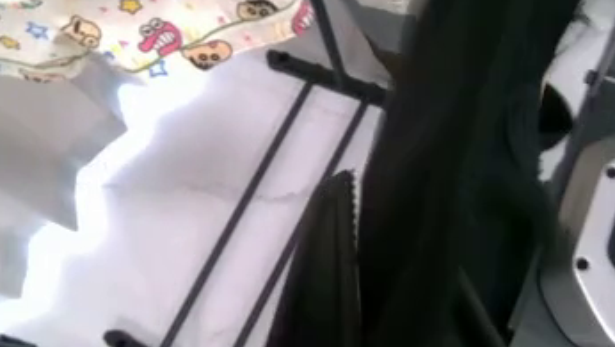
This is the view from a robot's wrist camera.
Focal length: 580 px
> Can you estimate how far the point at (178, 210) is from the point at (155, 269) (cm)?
Roughly 14.1 centimeters in a straight line.
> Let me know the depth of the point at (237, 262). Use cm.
It's 123.8 centimeters away.
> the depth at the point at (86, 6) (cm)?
59.9 centimeters or so.
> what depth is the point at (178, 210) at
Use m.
The depth is 1.307 meters.
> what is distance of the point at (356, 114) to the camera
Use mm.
1333 millimeters or so.
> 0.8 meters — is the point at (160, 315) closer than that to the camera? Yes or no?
no
